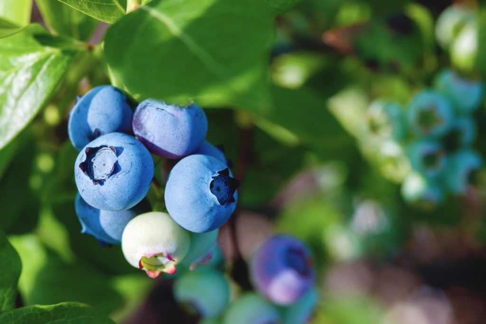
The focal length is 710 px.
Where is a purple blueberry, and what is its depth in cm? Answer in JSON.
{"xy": [114, 172], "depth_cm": 13.7}
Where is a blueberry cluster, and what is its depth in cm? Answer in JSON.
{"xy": [134, 176], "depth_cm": 13.7}
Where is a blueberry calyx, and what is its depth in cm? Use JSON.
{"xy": [99, 163], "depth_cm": 13.8}
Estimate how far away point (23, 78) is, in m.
0.162
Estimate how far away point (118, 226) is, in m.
0.152
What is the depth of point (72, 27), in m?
0.183
